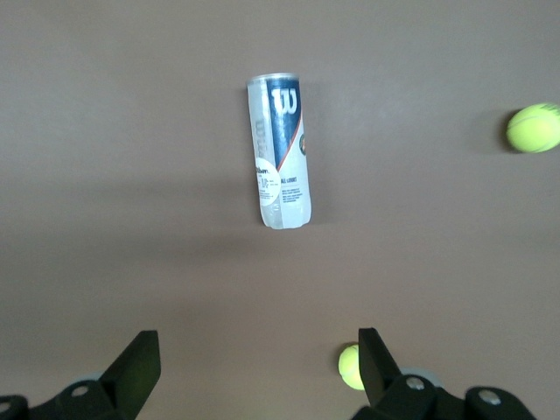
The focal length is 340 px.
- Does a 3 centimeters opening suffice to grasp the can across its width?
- Nope.
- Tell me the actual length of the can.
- 20.5 centimeters.
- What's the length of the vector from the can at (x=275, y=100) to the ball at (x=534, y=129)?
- 35.8 centimeters.
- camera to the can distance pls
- 43.7 centimeters.
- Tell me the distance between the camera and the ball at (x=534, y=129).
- 46.1 centimeters.
